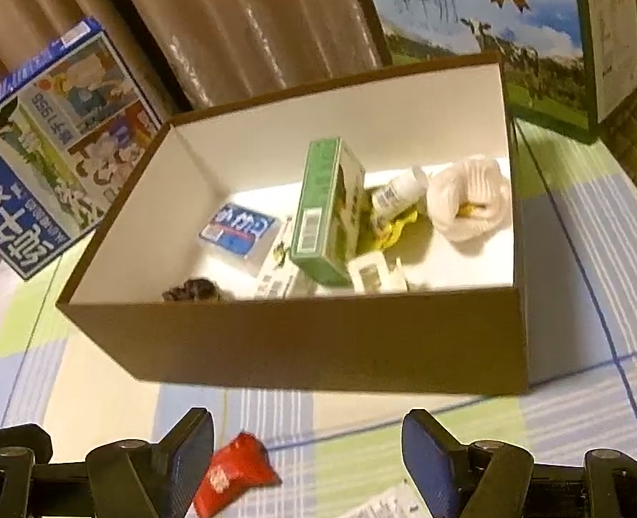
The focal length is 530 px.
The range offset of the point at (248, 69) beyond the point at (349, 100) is 108 cm.
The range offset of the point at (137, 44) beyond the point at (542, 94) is 100 cm.
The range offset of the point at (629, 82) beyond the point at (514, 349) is 16 cm.
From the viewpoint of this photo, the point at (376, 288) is 43 cm away.
